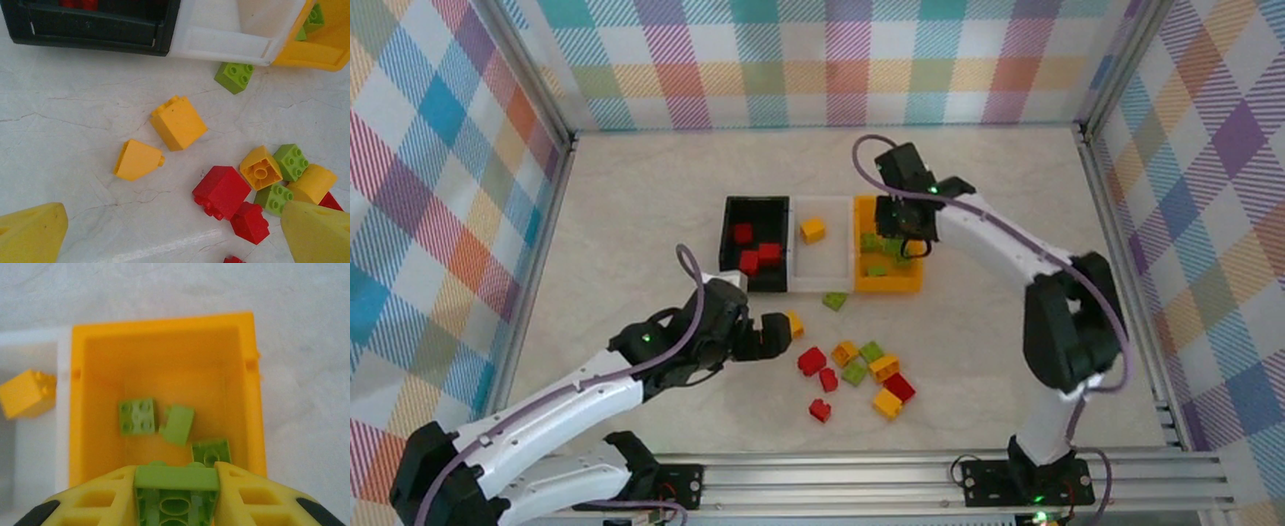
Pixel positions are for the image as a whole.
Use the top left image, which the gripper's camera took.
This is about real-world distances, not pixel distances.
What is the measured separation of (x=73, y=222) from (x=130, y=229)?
0.048 m

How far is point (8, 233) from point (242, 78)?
0.223m

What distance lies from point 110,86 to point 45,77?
0.054 m

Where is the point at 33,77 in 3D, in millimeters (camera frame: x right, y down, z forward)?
(-117, -46, 179)

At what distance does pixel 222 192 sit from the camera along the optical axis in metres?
0.193

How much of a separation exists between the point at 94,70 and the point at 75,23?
4.6 cm

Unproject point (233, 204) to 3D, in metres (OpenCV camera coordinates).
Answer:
(0.057, 0.066, 0.196)

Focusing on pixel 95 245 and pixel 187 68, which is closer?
pixel 95 245

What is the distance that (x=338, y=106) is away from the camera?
1.038 ft

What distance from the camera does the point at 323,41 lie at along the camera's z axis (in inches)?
11.33

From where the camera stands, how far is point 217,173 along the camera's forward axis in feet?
0.686

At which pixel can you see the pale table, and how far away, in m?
(65, 120), 0.184 m

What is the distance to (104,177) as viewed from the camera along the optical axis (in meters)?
0.189

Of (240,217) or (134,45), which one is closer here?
(134,45)

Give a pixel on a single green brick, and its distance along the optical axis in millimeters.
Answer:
[235,76], 230 millimeters

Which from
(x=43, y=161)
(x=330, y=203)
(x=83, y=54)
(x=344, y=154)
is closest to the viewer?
(x=43, y=161)

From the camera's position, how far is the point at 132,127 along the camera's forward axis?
0.667ft

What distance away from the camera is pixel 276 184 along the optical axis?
23.3 cm

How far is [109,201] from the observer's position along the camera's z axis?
188 mm
